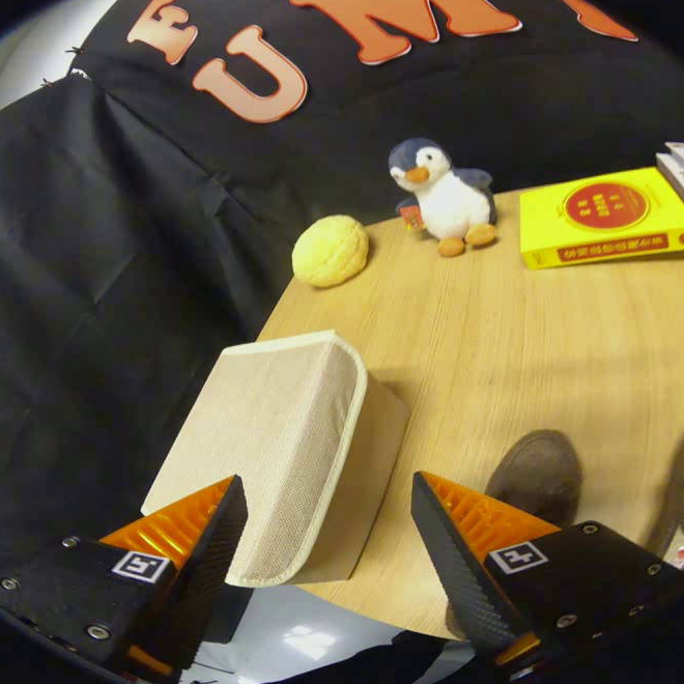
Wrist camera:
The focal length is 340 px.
Question: Suppose the frame gets spun around a half turn. Would the yellow bun-shaped toy near (333, 241) then be to the left or right of the plush penguin near (452, 200)?
Answer: Right

Question: If this shot were printed on clear film and looked at from the back, would the plush penguin near (452, 200) appear on the left or right of the yellow bun-shaped toy near (333, 241)?
Answer: Left

